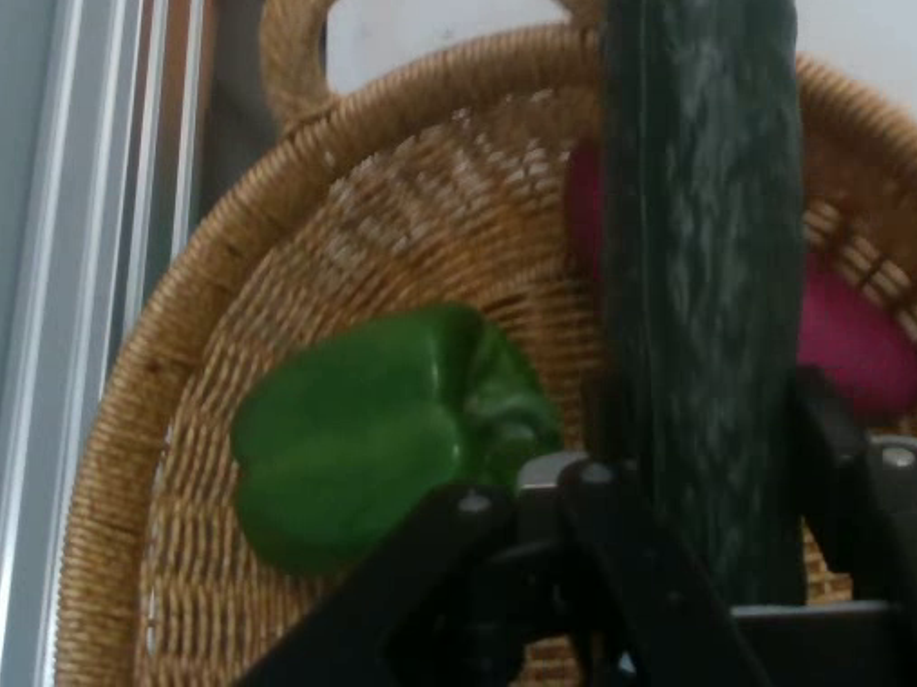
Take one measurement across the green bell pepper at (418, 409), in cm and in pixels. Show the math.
Physical span ≈ 8.8 cm
Opposite edges: (236, 508), (523, 354)
Apparent span = √((523 − 236)² + (508 − 354)²) = 326 px
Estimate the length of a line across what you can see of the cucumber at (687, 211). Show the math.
Physical span ≈ 3.1 cm
Opposite edges: (604, 212), (801, 211)
Apparent span = √((801 − 604)² + (212 − 211)²) = 197 px
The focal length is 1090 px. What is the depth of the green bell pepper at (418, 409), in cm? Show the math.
Depth = focal length × physical span ÷ apparent span = 1090 × 8.8 ÷ 326 = 29.4 cm
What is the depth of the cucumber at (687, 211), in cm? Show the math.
Depth = focal length × physical span ÷ apparent span = 1090 × 3.1 ÷ 197 = 17.2 cm
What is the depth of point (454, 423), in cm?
27.2
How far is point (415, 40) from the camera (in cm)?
42.9
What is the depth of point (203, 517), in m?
0.327
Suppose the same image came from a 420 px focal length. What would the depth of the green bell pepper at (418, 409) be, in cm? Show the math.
Depth = focal length × physical span ÷ apparent span = 420 × 8.8 ÷ 326 = 11.3 cm
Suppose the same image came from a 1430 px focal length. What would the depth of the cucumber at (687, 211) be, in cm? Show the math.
Depth = focal length × physical span ÷ apparent span = 1430 × 3.1 ÷ 197 = 22.5 cm
